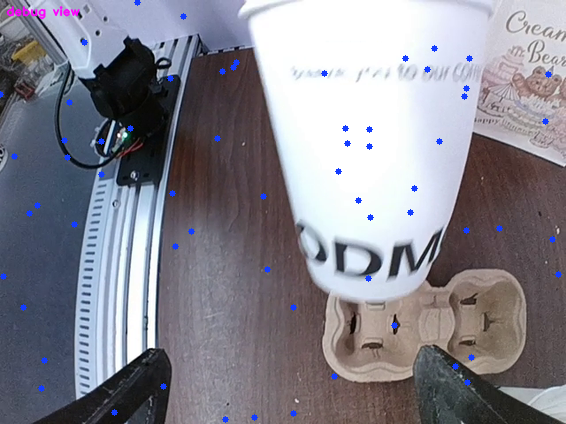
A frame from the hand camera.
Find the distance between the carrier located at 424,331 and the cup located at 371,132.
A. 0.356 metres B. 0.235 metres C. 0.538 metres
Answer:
B
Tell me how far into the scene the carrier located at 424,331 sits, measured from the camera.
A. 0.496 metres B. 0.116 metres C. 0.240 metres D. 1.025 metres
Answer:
C
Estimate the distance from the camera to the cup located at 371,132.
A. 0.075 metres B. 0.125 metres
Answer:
A
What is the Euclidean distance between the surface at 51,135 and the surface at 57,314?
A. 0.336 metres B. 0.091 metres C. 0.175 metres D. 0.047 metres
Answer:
A
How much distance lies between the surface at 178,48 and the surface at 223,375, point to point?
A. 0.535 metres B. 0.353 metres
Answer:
A
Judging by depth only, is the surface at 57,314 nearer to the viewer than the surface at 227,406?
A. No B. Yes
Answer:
A
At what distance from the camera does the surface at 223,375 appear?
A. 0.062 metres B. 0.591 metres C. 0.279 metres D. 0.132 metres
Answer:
C
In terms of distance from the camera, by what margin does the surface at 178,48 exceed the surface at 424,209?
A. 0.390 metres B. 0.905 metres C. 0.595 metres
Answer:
A
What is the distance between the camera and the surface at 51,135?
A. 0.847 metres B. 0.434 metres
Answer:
B
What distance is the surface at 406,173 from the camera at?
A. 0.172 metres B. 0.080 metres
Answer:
B
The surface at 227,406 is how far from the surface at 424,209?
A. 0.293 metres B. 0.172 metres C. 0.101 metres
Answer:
A
